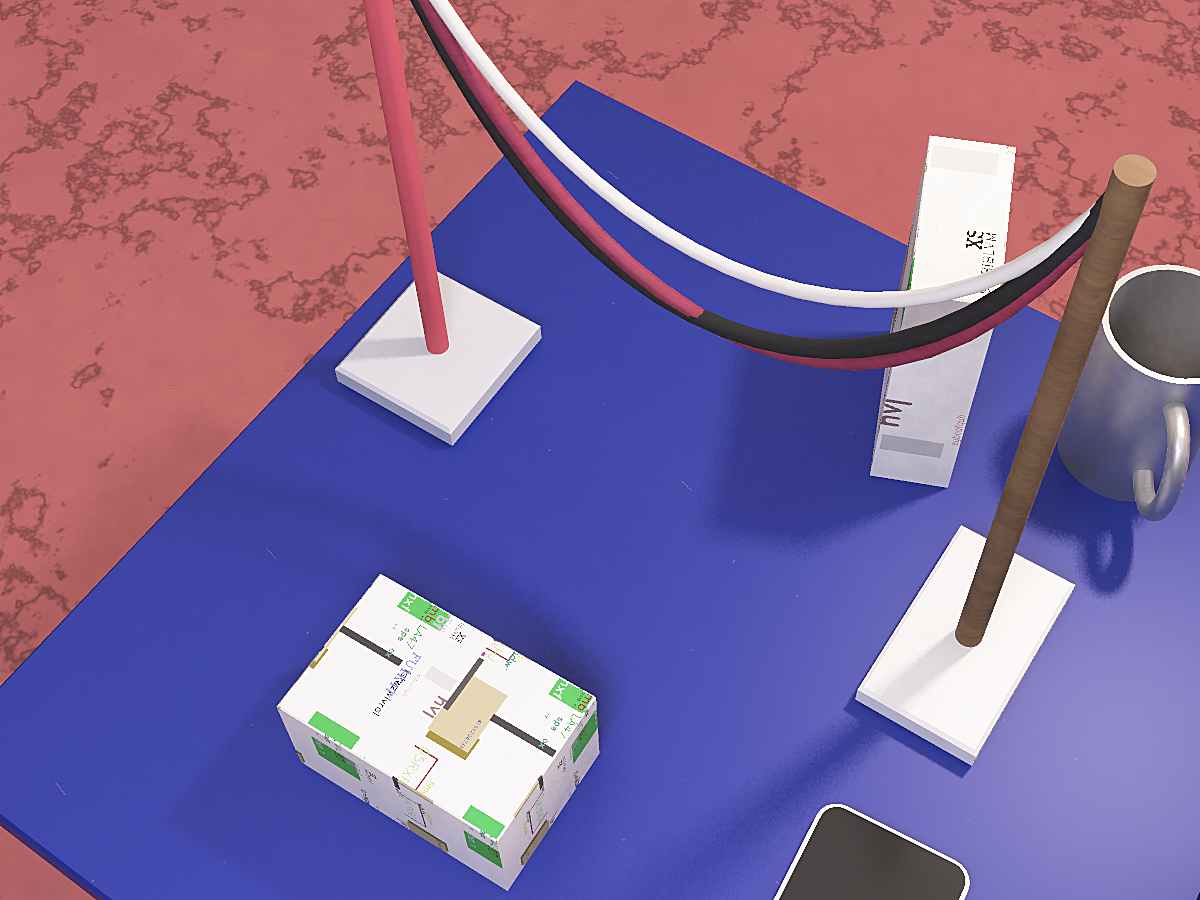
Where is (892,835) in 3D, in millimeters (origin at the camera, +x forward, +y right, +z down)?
(779, 132, 174)

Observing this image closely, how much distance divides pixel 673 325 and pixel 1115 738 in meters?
0.315

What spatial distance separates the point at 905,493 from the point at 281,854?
35.5 centimetres

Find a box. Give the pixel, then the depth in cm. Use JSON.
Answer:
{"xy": [938, 256], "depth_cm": 76.8}

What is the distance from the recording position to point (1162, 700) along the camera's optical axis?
32.26 inches

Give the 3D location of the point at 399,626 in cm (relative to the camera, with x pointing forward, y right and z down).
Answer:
(77.6, -9.0, 7.9)

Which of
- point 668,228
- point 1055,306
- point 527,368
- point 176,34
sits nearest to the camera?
point 668,228

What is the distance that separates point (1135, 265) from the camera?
171.4 centimetres

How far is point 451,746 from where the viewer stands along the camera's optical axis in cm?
74.5

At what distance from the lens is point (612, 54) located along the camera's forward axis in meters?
1.883

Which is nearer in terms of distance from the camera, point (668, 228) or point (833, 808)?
point (668, 228)

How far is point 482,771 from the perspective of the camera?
739 millimetres

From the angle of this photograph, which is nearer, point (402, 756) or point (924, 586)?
point (402, 756)

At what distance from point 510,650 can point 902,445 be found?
23.0 centimetres

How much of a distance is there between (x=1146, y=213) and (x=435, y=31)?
122.0 centimetres

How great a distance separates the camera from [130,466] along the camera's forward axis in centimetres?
161.5

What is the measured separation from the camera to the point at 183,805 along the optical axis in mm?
803

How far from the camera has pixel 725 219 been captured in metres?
0.982
